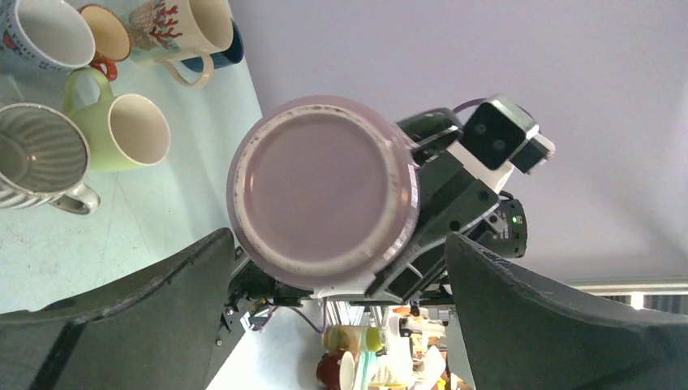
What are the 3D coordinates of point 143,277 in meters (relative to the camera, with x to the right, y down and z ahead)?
(-0.053, 0.021, 0.090)

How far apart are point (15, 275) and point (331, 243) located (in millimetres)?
396

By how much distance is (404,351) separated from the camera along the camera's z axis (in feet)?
5.081

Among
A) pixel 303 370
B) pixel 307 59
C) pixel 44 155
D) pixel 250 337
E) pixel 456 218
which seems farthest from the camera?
pixel 303 370

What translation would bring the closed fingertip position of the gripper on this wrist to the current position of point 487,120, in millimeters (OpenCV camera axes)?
(103, -72, 100)

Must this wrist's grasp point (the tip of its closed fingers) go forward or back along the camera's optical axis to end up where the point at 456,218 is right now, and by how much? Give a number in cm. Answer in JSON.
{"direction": "forward", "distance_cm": 7.7}

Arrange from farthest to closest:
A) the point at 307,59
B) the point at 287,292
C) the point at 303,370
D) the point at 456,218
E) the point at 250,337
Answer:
the point at 303,370
the point at 307,59
the point at 250,337
the point at 287,292
the point at 456,218

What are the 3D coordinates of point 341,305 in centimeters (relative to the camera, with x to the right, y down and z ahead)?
(-1.3, 36.4, 116.3)

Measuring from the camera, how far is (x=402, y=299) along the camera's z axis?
0.800 feet

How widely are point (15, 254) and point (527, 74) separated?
850 mm

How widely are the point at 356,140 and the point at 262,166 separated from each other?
0.132 ft

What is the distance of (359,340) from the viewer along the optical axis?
1001 mm

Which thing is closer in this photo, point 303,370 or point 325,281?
point 325,281

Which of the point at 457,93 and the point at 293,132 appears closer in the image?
the point at 293,132

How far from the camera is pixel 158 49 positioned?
0.485 metres

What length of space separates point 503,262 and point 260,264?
3.64 inches

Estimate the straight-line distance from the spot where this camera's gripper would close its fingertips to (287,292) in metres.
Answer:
0.514

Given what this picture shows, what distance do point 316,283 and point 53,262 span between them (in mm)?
396

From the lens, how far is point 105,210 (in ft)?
1.462

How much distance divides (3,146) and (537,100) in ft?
2.776

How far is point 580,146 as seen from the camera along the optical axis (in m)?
0.736

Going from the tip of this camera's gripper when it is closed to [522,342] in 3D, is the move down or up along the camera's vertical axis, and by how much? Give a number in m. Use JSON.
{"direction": "down", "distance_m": 0.018}

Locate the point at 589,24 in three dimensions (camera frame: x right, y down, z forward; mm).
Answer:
(457, -322, 648)

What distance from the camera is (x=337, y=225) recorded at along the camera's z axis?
139mm

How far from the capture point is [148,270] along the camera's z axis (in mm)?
94

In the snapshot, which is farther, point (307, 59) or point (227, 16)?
point (307, 59)

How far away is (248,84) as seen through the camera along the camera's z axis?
0.798 meters
